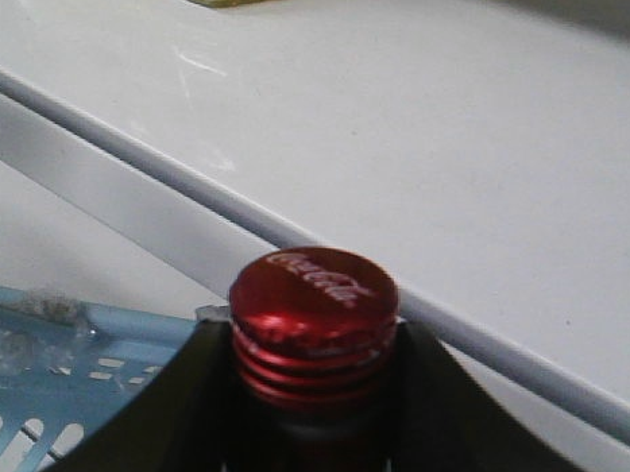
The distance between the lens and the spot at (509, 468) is 75 mm.
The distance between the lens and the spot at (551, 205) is 218 mm.
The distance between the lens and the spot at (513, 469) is 75 mm.
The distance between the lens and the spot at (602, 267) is 201 mm.
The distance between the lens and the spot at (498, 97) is 260 mm.
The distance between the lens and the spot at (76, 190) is 251 mm.
